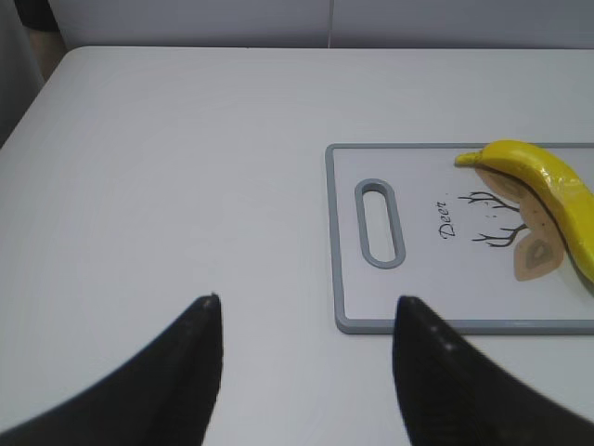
What's the distance from the claw tips to the white grey-rimmed cutting board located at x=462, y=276? A rough figure will do.
13 inches.

Am I to the right of the yellow plastic banana, meaning I should slide left? Return a boolean.
False

Is the yellow plastic banana still farther away than 30 inches along the line the tool tip is pointing? Return a boolean.
False

